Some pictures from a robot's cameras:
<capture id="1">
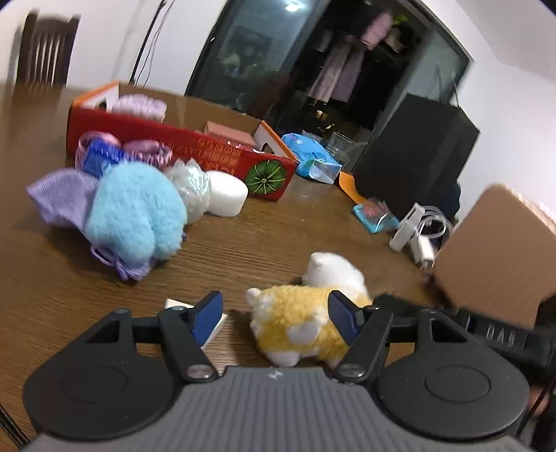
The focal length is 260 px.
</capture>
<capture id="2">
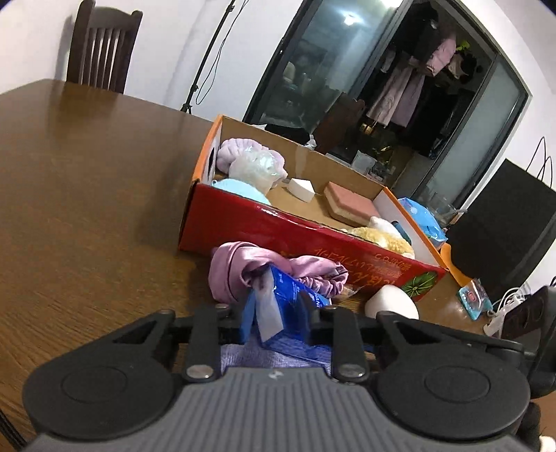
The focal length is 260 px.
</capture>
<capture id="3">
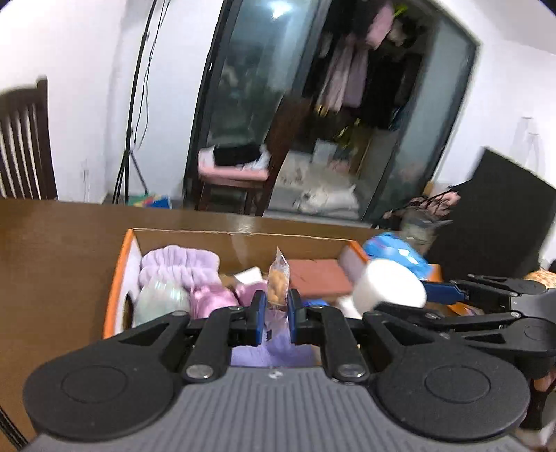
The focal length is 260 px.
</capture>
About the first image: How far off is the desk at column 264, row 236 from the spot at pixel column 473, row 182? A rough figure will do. About 251 cm
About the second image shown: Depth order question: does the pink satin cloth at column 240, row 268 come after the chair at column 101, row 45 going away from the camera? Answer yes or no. No
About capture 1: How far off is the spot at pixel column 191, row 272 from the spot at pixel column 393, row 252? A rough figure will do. About 37 cm
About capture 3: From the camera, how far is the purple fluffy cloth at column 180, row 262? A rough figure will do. About 29 cm
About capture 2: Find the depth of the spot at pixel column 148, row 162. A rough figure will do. About 30 cm
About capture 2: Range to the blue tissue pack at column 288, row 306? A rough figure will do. About 14 cm
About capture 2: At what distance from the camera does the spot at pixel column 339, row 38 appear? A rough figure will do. About 143 cm
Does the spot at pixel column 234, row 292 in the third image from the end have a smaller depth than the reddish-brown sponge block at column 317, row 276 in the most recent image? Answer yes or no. Yes
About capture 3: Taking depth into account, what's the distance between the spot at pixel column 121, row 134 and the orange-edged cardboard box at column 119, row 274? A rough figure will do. About 155 cm
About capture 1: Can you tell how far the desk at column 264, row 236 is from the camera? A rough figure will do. About 30 cm
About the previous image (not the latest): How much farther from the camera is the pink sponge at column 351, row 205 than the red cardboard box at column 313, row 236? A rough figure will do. About 18 cm
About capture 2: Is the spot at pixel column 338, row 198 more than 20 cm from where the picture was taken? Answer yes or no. Yes
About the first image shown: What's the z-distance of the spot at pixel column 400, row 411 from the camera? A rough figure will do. About 4 cm
